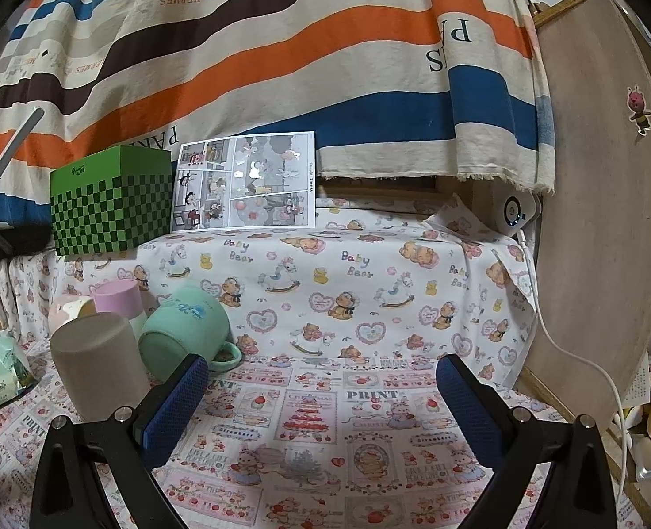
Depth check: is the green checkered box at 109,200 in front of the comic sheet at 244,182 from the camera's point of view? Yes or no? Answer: yes
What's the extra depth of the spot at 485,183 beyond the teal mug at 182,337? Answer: My estimate is 5.4 inches.
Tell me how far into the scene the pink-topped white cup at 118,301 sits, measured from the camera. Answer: It's roughly 9.3 inches from the lens.
